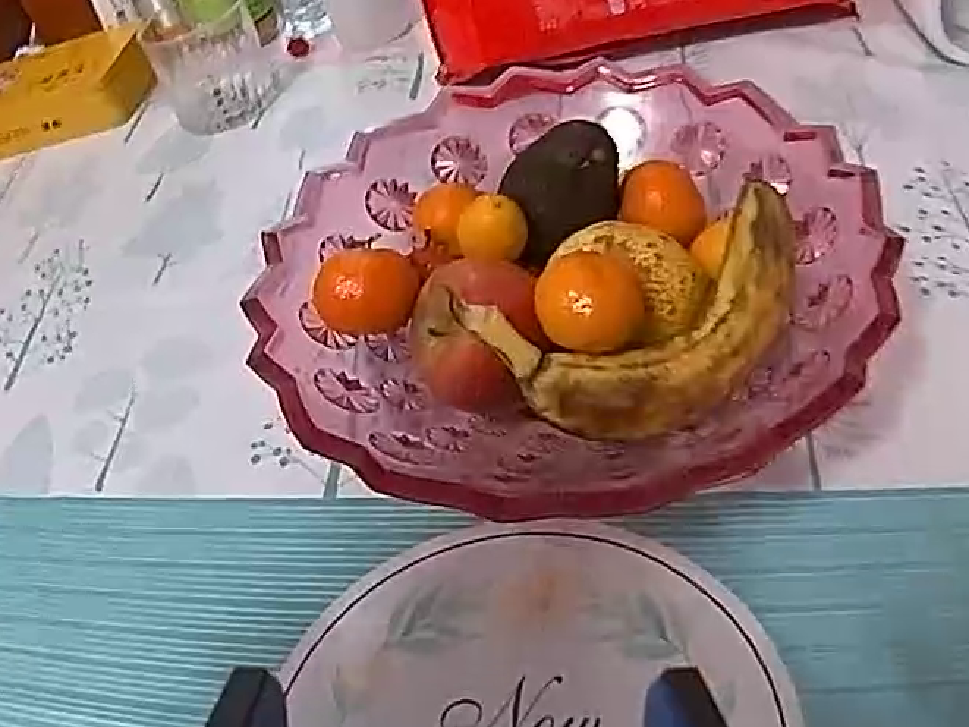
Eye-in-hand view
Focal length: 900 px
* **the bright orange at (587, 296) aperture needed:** 41 millimetres
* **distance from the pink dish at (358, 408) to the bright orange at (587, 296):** 101 millimetres
